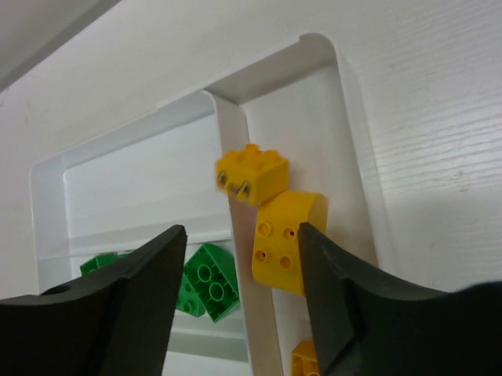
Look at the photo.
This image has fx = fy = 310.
What's the distance between the gripper's fingertips and the yellow brick at pixel (276,254)? Answer in a sentence.
It measures 39 mm.
What's the distance between the gripper's fingertips and the small orange block at pixel (302,364)? Answer in a sentence.
It measures 103 mm.
